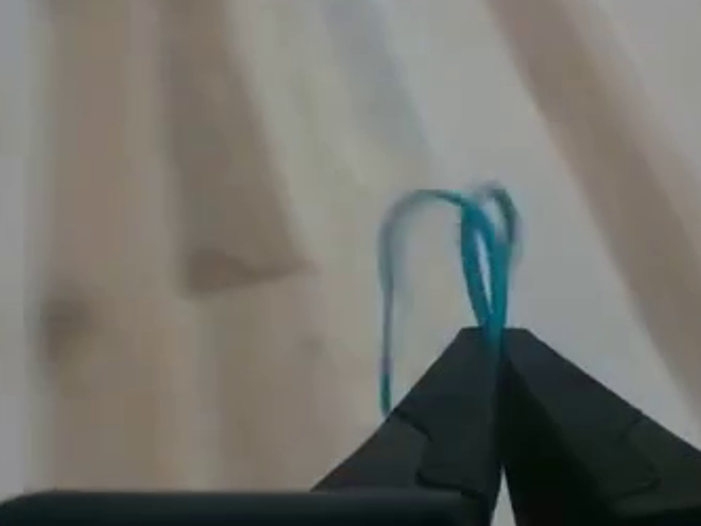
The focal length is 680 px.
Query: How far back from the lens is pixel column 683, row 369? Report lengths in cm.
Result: 18.8 cm.
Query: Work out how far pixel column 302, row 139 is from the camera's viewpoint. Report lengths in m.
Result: 0.243 m.
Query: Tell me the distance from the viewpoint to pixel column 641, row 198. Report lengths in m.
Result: 0.218 m.
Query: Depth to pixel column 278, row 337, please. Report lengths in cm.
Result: 20.7 cm.
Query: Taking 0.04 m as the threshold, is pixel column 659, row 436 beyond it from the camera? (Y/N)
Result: Y.
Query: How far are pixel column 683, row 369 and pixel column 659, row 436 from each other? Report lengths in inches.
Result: 5.4 in.
